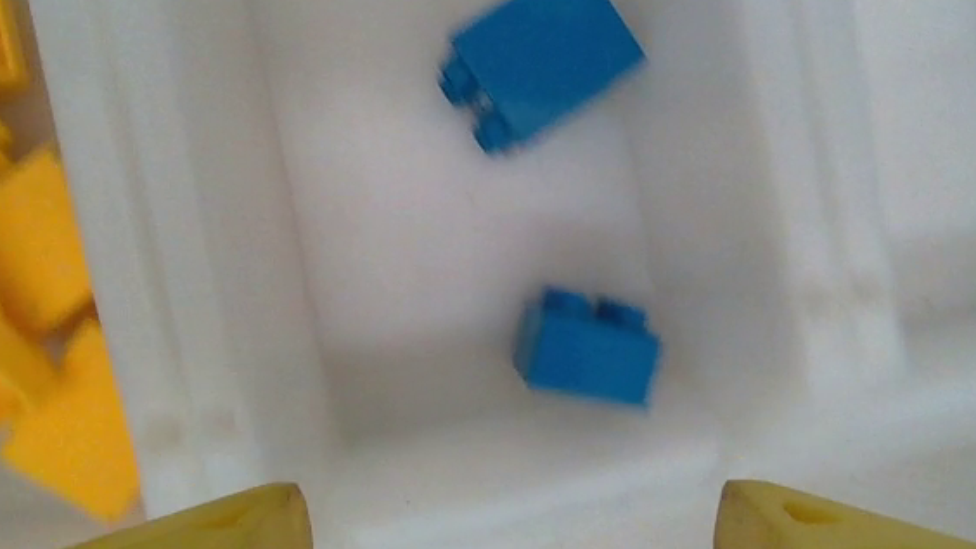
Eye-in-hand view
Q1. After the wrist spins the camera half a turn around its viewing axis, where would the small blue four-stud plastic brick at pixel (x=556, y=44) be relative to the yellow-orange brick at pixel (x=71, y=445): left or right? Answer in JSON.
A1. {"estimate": "left"}

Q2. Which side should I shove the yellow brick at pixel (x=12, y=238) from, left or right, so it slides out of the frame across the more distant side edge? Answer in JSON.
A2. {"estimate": "left"}

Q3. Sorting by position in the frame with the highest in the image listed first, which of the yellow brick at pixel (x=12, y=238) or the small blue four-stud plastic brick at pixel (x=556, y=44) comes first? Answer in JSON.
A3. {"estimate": "the small blue four-stud plastic brick"}

